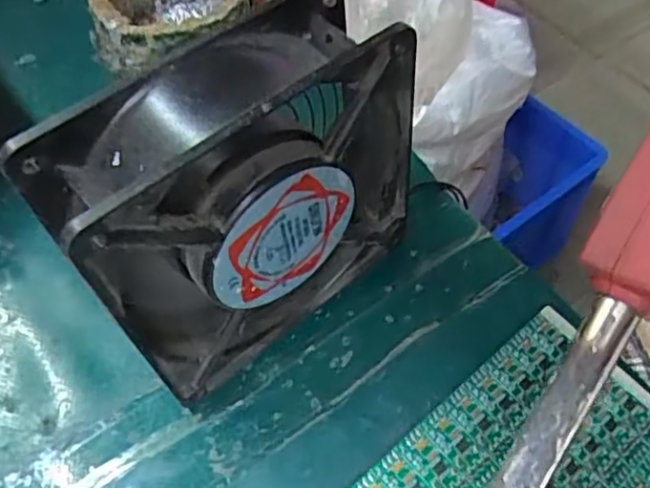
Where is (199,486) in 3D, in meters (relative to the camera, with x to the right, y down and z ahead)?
(-0.046, 0.089, 0.238)

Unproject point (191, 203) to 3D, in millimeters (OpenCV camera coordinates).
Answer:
(-41, -12, 202)

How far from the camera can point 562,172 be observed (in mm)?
1154

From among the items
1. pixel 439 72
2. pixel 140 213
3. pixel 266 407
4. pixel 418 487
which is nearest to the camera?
pixel 140 213

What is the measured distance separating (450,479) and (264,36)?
0.166m

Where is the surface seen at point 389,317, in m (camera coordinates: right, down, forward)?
(0.028, 0.031, 0.271)

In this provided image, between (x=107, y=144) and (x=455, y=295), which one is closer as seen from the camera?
(x=107, y=144)

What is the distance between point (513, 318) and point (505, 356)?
0.062 feet

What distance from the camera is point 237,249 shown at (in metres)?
0.206

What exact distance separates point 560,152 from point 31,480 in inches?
41.86

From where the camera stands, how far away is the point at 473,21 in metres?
0.856

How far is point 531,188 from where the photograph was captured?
3.846ft

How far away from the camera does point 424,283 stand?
27.8cm

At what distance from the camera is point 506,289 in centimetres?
27.3

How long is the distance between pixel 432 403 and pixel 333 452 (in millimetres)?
42

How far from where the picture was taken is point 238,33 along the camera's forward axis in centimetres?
19.5

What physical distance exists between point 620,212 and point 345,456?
131mm

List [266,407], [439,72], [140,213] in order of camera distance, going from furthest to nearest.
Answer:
[439,72]
[266,407]
[140,213]

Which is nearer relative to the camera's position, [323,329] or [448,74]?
[323,329]

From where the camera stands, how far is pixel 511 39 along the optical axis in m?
0.825

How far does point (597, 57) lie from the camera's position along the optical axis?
147.6 cm

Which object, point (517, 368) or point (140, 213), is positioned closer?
point (140, 213)

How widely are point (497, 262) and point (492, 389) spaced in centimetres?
6.2
